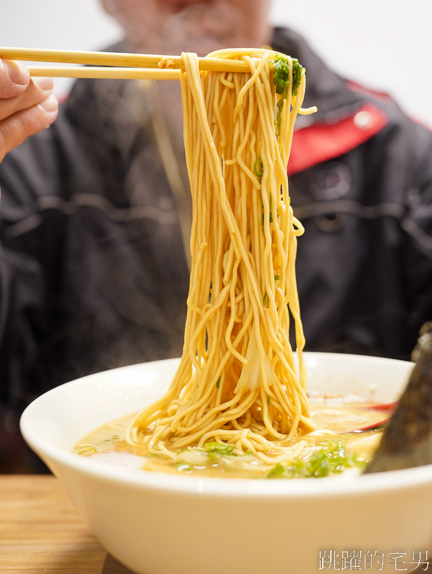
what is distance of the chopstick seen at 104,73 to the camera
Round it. 35 centimetres
